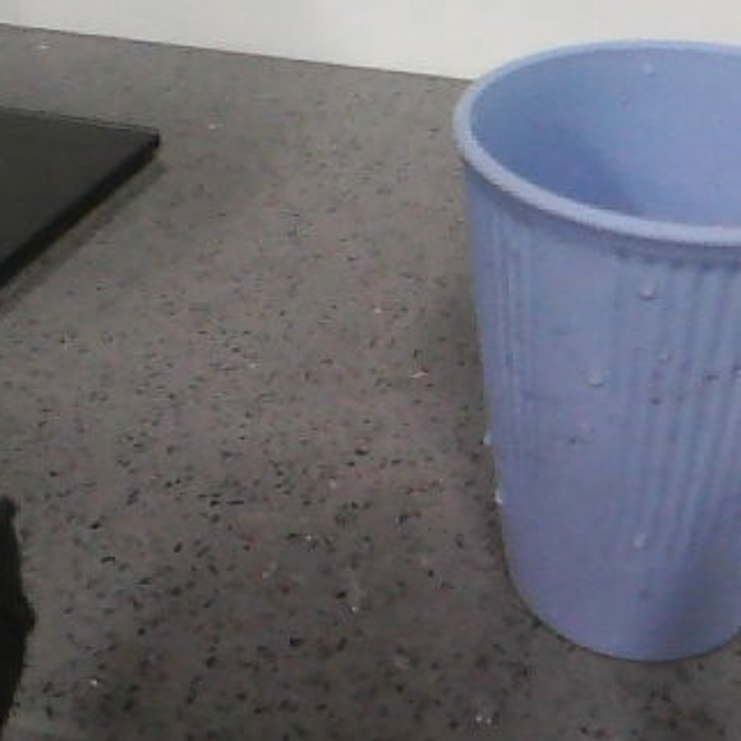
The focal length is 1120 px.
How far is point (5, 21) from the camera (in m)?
0.546
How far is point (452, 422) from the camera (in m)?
0.297
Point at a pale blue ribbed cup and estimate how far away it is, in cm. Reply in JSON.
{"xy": [709, 272], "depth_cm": 16.6}
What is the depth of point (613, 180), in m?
0.239
